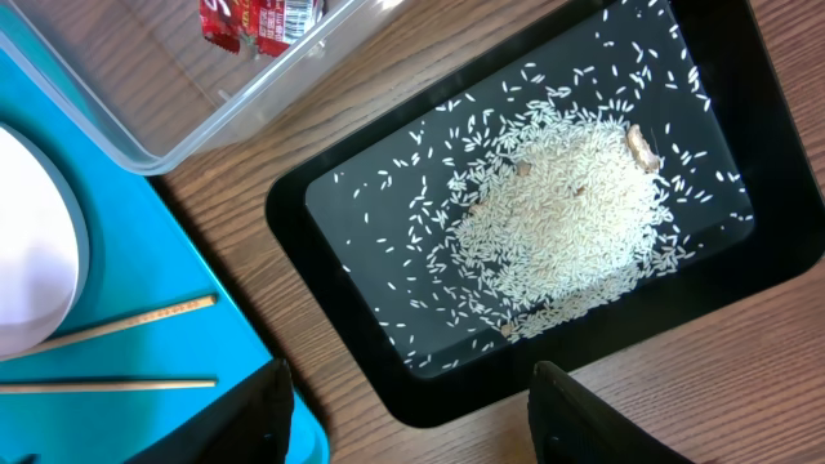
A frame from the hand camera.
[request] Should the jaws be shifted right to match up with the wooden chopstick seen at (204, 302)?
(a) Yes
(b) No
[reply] (b)
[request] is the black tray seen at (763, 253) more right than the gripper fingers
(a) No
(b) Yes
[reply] (b)
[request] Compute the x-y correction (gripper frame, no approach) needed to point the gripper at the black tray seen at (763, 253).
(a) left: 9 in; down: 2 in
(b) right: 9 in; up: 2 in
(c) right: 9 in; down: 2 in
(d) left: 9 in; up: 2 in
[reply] (c)
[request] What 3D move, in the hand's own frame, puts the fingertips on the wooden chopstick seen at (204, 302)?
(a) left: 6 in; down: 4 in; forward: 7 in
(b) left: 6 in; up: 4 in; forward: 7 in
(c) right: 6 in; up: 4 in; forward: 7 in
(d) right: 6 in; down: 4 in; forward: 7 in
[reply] (a)
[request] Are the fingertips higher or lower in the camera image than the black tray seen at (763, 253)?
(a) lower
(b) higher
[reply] (a)
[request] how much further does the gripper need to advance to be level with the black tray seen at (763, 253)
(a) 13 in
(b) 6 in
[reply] (b)
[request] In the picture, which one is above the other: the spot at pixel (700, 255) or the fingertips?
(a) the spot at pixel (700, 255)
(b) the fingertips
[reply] (a)
